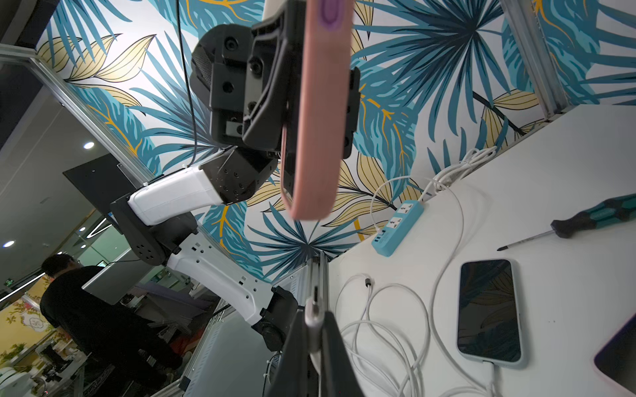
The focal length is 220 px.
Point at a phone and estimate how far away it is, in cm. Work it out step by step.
Position in the image: (489, 324)
Edge pixels: (481, 260), (491, 361)
Apparent span = √((491 - 481)² + (361 - 260)²) = 101 px
Actual span ≈ 14.4 cm
Depth = focal length × actual span / apparent span = 220 × 14.4 / 101 = 31.4 cm
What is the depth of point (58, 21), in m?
0.558
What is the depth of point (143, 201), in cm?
36.2
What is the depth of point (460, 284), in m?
0.374
